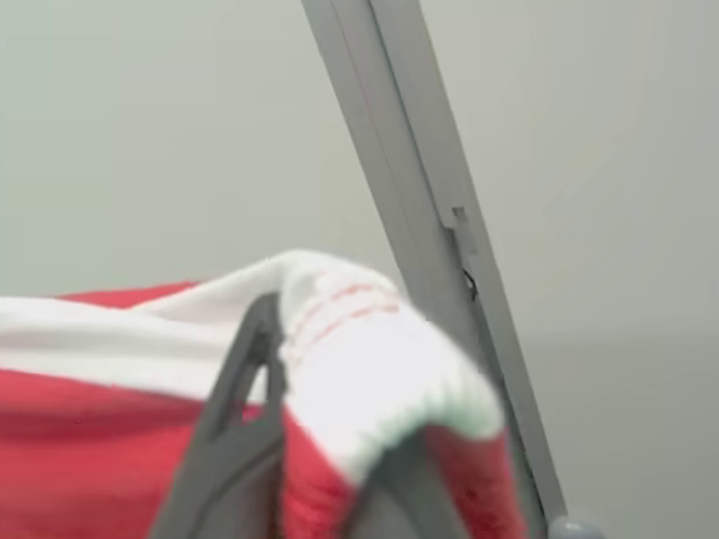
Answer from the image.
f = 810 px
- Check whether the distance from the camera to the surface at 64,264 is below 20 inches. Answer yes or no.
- no
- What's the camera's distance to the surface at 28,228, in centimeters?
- Seen from the camera, the surface at 28,228 lies at a depth of 68.6 centimeters.
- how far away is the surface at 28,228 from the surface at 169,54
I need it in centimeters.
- Between the surface at 169,54 and the surface at 28,228, the distance is 25.2 centimeters.
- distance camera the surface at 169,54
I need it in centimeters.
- The surface at 169,54 sits 52.6 centimeters from the camera.
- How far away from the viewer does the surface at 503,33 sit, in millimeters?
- Seen from the camera, the surface at 503,33 lies at a depth of 430 millimeters.
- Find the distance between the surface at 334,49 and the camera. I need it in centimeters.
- The depth of the surface at 334,49 is 47.7 centimeters.
